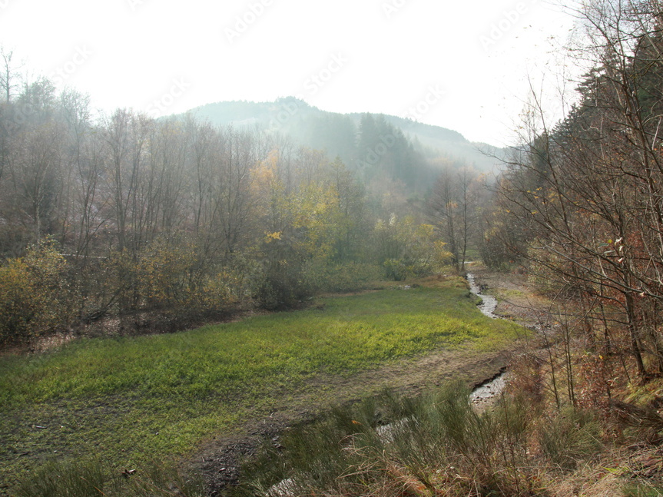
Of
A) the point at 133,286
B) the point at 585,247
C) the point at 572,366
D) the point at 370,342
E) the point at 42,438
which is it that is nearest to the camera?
the point at 585,247

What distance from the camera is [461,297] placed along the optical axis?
2017cm

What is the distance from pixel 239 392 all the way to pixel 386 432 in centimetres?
450

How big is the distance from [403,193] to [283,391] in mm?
52427

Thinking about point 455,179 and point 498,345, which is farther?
point 455,179

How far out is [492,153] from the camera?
5.59 m

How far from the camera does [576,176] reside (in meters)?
5.12

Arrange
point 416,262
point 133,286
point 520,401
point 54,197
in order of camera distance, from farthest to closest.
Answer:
1. point 416,262
2. point 54,197
3. point 133,286
4. point 520,401

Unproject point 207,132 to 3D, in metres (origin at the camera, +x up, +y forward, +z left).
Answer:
(7.05, 22.02, 7.46)

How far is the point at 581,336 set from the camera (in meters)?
7.17

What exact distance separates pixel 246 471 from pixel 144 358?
5.91 metres

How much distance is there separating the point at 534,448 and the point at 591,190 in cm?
354

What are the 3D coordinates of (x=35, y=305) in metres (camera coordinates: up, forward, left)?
(-1.67, 10.84, 8.66)

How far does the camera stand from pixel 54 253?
1194 centimetres

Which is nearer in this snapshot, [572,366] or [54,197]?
[572,366]

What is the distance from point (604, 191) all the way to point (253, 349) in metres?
9.43

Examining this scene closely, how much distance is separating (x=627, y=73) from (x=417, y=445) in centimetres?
436

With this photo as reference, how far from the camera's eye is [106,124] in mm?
16646

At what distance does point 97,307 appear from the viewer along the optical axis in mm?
13494

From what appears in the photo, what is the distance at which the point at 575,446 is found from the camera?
12.9 feet

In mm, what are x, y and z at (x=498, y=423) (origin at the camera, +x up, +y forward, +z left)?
(-2287, 4524, -2193)

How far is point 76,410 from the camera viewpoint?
7.34 m

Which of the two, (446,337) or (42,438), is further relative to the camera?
(446,337)
